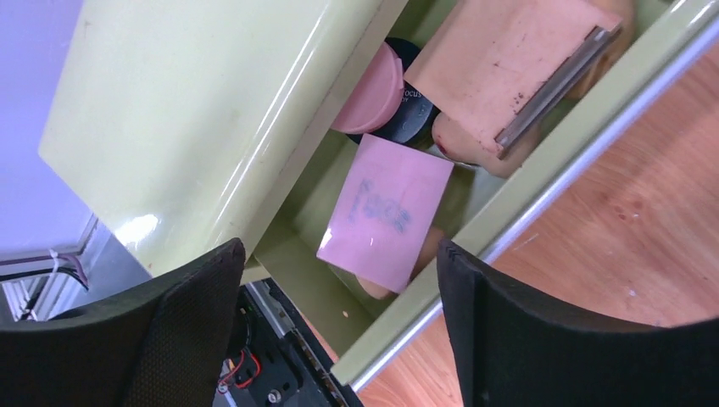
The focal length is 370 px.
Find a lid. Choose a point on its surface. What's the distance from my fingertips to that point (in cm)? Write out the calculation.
Where the fingertips would meet: at (341, 249), depth ≈ 14.9 cm
Lid: at (368, 110), depth ≈ 18.9 cm
Forward = object depth - fingertip depth = 18.9 - 14.9 = 4.0 cm
Right of the fingertips ≈ 1.2 cm
Down from the fingertips ≈ -6.7 cm
Total distance = √(forward² + right² + down²) = √(4.0² + 1.2² + (-6.7)²) = 7.9 cm
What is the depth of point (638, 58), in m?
0.127
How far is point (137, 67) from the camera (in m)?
0.176
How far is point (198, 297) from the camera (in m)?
0.106
